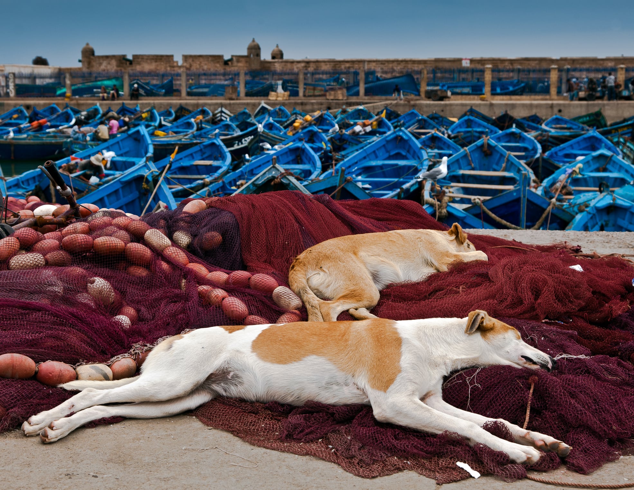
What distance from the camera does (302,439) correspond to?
3.22 metres

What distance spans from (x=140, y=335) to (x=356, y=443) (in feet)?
6.08

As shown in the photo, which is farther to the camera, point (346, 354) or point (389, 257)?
point (389, 257)

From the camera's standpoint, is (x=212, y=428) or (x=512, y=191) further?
(x=512, y=191)

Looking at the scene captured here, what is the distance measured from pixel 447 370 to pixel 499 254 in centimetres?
341

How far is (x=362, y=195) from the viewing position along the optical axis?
1175cm

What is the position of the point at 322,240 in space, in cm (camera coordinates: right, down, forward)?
(6, -6, 629)

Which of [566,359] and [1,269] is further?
[1,269]

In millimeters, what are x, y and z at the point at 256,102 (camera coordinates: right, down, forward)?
(-3949, -9249, 36594)

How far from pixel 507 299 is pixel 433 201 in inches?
265

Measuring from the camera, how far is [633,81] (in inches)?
1303

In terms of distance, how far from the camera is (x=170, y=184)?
14.5 metres

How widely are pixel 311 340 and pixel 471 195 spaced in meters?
12.0

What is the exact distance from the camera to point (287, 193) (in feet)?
22.3

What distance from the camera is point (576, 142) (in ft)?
67.0

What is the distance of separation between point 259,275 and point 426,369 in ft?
6.67

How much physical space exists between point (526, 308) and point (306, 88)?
37.9m

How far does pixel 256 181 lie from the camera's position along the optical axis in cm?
1095

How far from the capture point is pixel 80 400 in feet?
10.8

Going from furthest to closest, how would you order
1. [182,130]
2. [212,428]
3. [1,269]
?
[182,130]
[1,269]
[212,428]

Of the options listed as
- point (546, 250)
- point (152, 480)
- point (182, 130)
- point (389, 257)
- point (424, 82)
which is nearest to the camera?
point (152, 480)

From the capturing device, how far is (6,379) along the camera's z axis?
340 centimetres

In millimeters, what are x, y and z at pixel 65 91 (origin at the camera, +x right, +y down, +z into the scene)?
(-19349, -11798, 43250)
